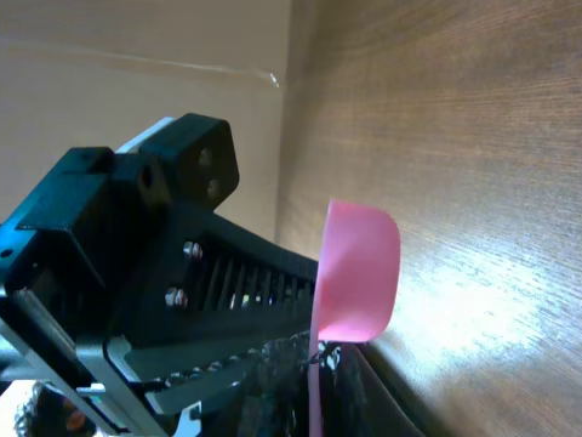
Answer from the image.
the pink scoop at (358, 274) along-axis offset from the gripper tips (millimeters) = 17
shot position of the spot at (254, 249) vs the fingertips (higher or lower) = higher
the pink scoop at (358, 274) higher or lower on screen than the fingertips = higher
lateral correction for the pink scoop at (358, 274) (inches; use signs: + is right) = +0.4
